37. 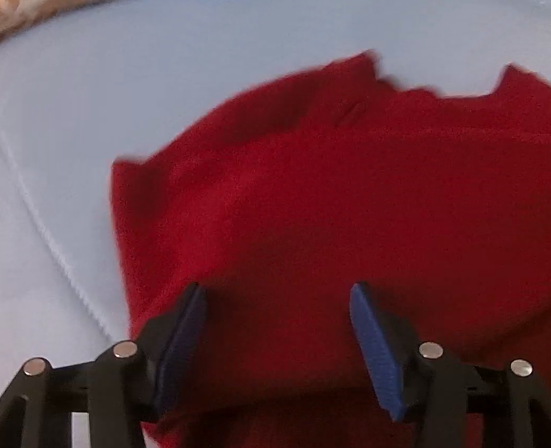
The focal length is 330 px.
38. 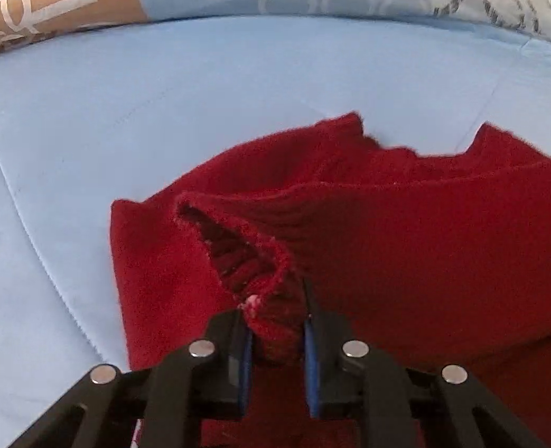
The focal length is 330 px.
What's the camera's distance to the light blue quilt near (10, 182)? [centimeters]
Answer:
21.9
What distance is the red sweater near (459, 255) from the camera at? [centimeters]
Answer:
14.6
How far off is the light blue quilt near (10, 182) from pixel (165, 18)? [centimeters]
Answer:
36.6
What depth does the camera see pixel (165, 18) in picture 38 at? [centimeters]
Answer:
42.7
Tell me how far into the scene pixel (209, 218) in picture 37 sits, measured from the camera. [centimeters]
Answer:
14.7
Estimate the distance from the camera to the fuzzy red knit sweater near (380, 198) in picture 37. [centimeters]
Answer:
14.5
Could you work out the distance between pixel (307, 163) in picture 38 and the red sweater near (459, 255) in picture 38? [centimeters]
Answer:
10.9
